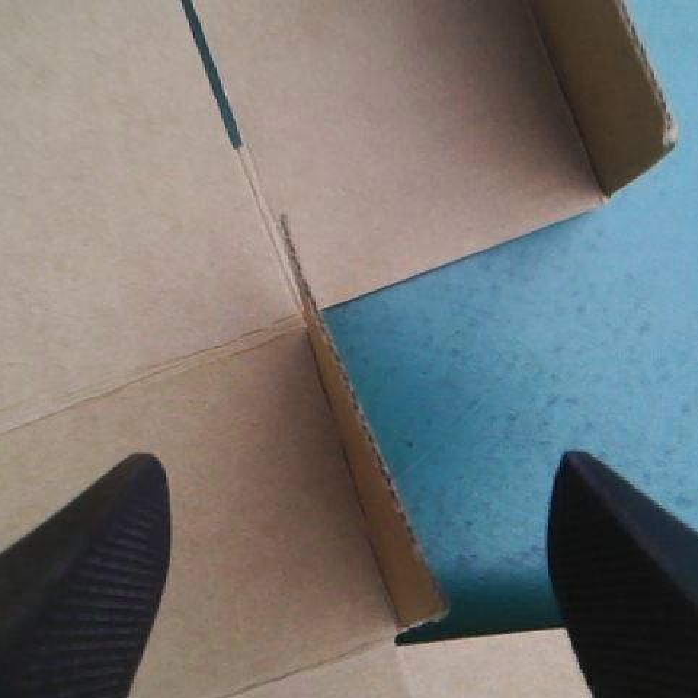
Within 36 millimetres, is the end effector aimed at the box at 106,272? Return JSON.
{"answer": false}
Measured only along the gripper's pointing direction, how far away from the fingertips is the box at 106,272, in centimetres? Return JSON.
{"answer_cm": 12.7}
